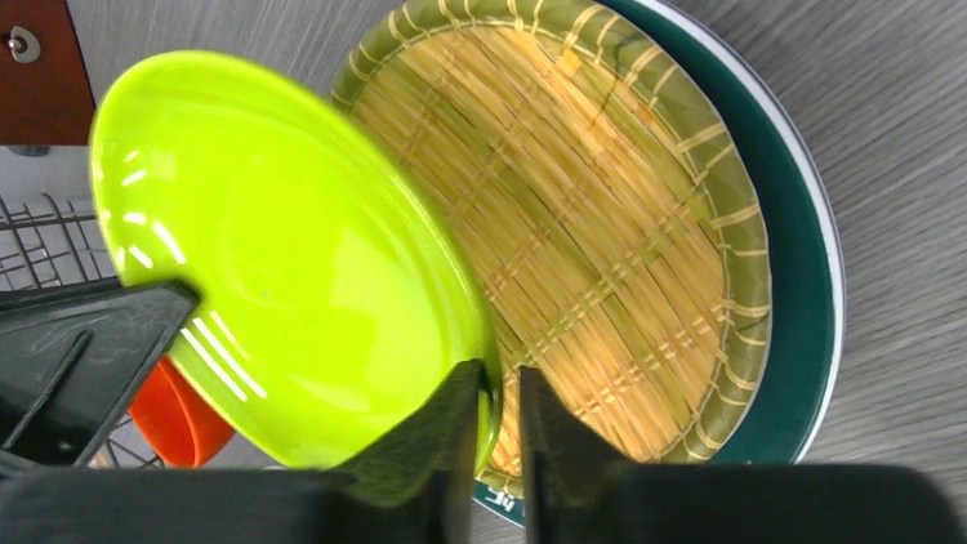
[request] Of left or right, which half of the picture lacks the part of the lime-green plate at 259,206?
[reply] Right
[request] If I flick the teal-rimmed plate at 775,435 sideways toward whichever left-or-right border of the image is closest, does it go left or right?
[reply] Right
